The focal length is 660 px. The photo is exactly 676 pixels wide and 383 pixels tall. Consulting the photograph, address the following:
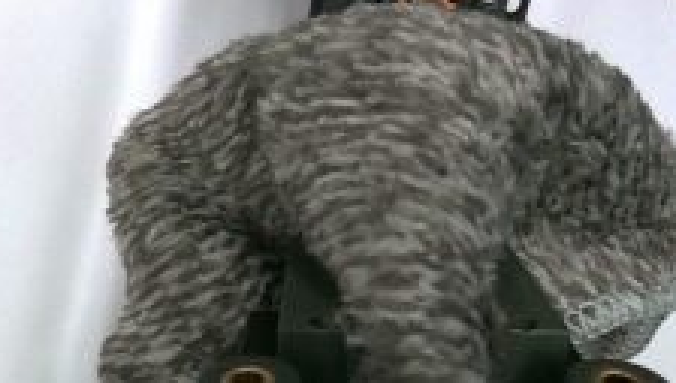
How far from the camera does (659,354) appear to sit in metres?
0.19

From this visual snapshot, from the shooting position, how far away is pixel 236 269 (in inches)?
3.91

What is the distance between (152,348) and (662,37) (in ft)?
0.68

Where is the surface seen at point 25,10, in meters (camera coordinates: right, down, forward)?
(-0.107, -0.062, 0.227)

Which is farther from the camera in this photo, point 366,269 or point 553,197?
point 553,197

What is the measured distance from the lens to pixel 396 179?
83 mm

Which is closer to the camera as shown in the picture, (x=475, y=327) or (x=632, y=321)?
(x=475, y=327)

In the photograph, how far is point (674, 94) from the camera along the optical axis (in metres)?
0.22

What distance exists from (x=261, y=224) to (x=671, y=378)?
0.489 ft

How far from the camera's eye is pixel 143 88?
0.711ft

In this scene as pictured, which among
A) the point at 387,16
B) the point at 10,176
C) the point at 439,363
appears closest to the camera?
the point at 439,363

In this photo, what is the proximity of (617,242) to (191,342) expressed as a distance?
7.1 centimetres

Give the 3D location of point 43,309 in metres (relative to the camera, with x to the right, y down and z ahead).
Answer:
(-0.086, 0.035, 0.190)

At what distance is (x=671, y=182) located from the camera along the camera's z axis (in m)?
0.10

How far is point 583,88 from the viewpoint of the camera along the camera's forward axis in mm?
95

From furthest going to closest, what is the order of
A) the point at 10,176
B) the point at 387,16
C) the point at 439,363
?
the point at 10,176 > the point at 387,16 > the point at 439,363

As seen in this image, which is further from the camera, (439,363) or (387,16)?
(387,16)

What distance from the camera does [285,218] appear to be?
0.09m

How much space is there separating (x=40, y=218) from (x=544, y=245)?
0.513 feet

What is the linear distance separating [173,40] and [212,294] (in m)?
0.15

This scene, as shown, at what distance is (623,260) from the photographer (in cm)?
10.6

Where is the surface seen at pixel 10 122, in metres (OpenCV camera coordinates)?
(-0.105, -0.022, 0.211)
